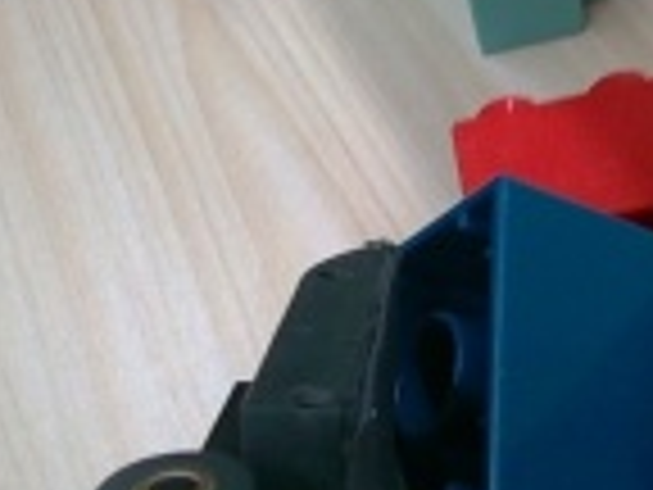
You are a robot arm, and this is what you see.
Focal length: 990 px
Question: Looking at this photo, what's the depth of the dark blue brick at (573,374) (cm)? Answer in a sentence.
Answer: The estimated depth of the dark blue brick at (573,374) from the camera is 8.6 cm.

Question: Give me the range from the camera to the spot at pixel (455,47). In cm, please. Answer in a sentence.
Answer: Seen from the camera, the spot at pixel (455,47) lies at a depth of 17.7 cm.

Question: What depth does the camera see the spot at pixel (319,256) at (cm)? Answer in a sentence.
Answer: The spot at pixel (319,256) is at a depth of 16.5 cm.

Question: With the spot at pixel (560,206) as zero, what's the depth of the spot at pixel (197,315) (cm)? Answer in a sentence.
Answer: The depth of the spot at pixel (197,315) exceeds that of the spot at pixel (560,206) by 7.5 cm.

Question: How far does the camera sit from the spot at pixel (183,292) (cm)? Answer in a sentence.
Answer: The camera is separated from the spot at pixel (183,292) by 16.9 cm.

